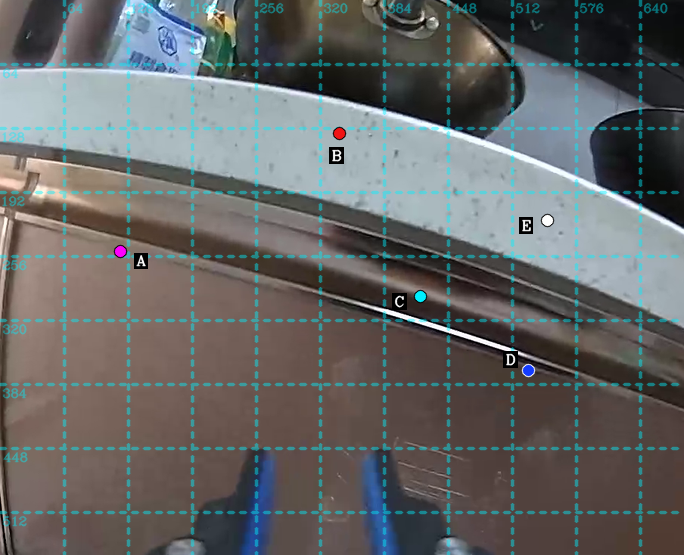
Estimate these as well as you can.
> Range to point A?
The depth is 205 millimetres.
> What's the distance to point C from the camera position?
Estimated at 194 millimetres.
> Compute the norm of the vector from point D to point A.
About 197 millimetres apart.
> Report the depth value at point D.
Roughly 193 millimetres.
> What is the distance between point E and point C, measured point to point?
64 millimetres or so.
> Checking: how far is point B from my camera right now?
About 186 millimetres.
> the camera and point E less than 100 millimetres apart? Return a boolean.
false
